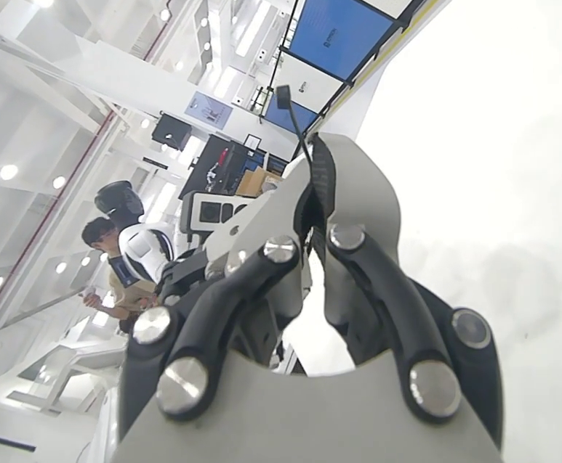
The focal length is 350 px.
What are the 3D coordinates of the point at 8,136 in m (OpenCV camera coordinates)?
(-3.875, -1.417, 4.965)

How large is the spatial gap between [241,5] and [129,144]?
3.476 m

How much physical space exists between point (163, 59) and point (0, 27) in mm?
2592

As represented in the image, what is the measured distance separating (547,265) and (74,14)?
6.035 meters

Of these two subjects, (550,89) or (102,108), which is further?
(102,108)

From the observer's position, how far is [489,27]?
297 millimetres

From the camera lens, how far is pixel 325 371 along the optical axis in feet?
1.317

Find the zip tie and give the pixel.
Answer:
(297, 123)

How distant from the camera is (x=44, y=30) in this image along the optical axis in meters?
3.851

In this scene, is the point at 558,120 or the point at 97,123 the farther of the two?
the point at 97,123

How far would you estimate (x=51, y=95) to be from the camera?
5086 millimetres

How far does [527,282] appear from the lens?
7.35 inches

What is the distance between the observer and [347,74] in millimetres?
3705

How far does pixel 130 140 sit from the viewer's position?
624.5 cm

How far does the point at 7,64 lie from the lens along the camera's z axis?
430.8 centimetres

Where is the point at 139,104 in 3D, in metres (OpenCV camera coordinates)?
(-2.037, -1.902, 4.749)

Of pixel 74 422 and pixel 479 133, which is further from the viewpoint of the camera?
pixel 74 422

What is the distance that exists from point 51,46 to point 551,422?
5.442 m
